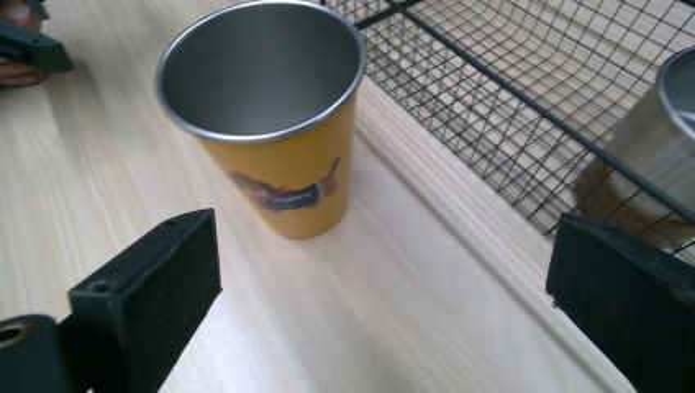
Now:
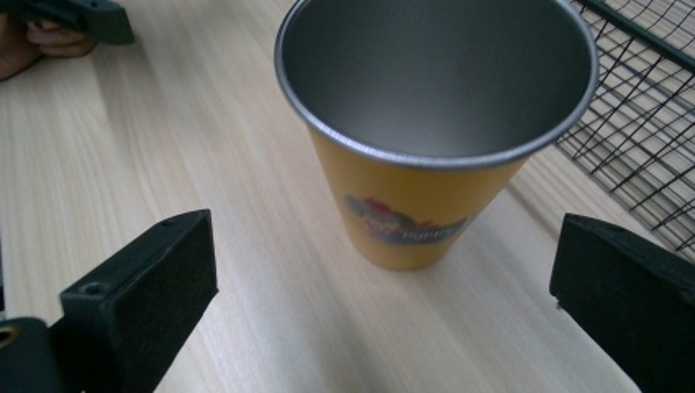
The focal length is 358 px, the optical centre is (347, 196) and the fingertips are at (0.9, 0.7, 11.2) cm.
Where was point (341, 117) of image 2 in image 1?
[222, 119]
